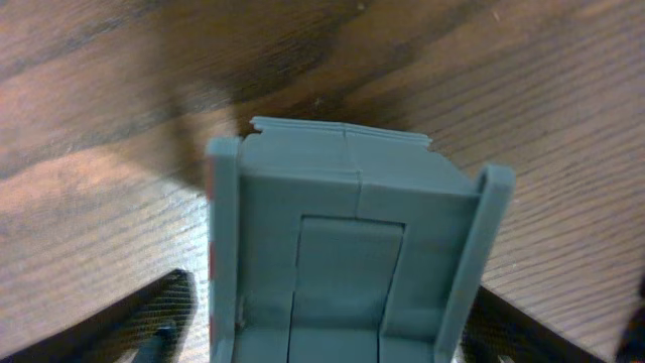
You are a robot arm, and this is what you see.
Operator: Can you measure point (378, 323) to point (86, 229)? Use m. Tell me briefly.
Robot: Just about 0.11 m.
Operator: Would you say point (170, 270) lies more than 0.06 m from where the camera is? Return a boolean.
Robot: True
Operator: Which is further into the scene, point (378, 323) or point (602, 103)? Answer in a sentence.
Robot: Point (602, 103) is the more distant one.
Operator: I'd like to know the distance between point (373, 16) and point (606, 57). Use m. Tell me briefly.
Robot: Somewhere around 0.08 m.
Operator: Estimate how far from the lens point (86, 229) is. Use m. Tell me briefly.
Robot: 0.12 m, roughly.
